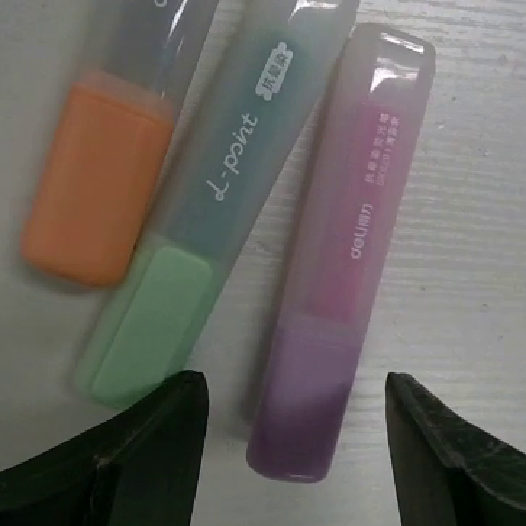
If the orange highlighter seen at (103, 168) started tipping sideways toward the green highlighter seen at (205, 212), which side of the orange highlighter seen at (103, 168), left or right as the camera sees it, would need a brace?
right
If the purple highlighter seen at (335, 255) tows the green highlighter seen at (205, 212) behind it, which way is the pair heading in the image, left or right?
right
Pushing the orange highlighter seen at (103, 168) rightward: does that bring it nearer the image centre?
yes
